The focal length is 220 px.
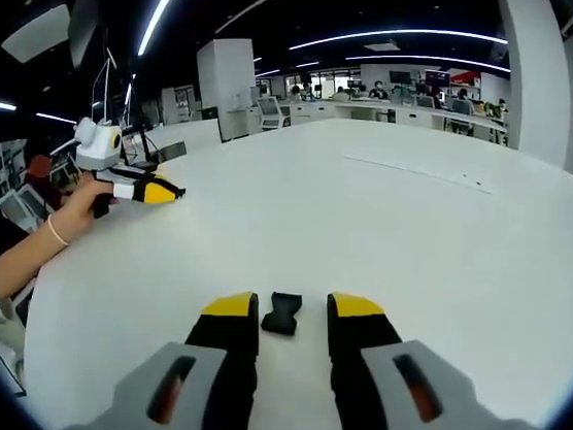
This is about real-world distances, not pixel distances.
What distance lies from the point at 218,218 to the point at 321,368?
193mm

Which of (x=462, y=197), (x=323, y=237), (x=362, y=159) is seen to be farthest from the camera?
(x=362, y=159)

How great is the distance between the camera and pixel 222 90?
387.7cm

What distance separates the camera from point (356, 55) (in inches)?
169.34

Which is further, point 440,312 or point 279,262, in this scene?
point 279,262

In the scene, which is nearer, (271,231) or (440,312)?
(440,312)

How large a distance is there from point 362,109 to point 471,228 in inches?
119.63

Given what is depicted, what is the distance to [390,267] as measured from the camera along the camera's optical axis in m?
0.150

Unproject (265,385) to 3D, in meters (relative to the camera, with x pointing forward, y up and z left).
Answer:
(0.088, -0.091, 0.012)

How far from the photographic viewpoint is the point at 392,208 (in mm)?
223

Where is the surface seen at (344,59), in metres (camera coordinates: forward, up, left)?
(4.482, 4.101, -1.516)

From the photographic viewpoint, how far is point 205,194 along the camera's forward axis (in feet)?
1.006

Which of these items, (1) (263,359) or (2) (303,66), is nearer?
(1) (263,359)

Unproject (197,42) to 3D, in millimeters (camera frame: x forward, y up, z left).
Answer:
(3408, 3825, 2075)

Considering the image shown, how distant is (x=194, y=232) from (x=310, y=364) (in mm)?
179

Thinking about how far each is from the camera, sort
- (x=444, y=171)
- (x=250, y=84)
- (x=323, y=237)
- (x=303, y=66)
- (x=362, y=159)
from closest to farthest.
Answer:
1. (x=323, y=237)
2. (x=444, y=171)
3. (x=362, y=159)
4. (x=250, y=84)
5. (x=303, y=66)

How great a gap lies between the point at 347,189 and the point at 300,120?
2911 mm

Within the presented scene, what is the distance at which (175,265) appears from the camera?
0.176m

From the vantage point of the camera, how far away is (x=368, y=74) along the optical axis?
456.7 centimetres

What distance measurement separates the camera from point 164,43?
2.946 meters

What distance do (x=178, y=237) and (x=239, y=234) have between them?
7.1 cm

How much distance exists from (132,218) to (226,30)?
4.977 meters

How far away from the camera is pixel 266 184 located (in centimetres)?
31.7
